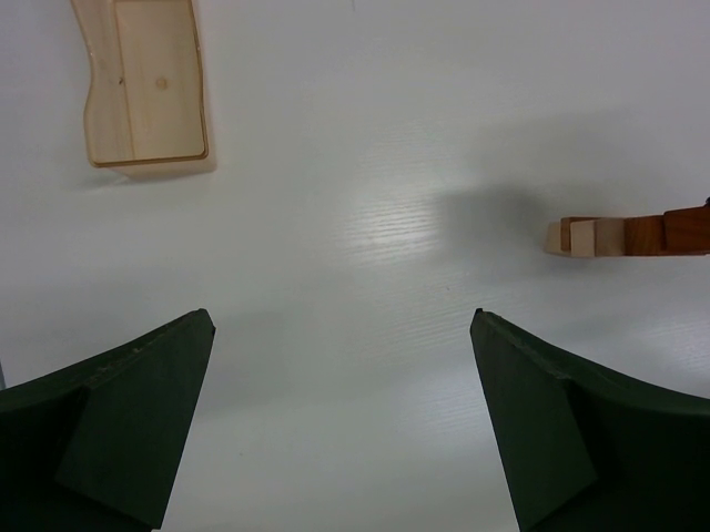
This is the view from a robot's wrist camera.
Q1. What's the 3D distance the surface at (666,509) to the surface at (37,191)? Give it in meters. A rough figure will do. Return JSON.
A1. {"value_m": 0.43}

Q2. What's the length of the vector from the surface at (379,105) to the surface at (625,32)? Give it in meters. A rough figure will do. Return JSON.
A2. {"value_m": 0.26}

Q3. What's the distance from my viewpoint to the surface at (379,105)? Give it in meters. A rough figure will do. Return JSON.
A3. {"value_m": 0.39}

Q4. How much further from the lens than the surface at (666,509) is the surface at (37,191)? Give it in meters. A rough figure will do. Return JSON.
A4. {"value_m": 0.29}

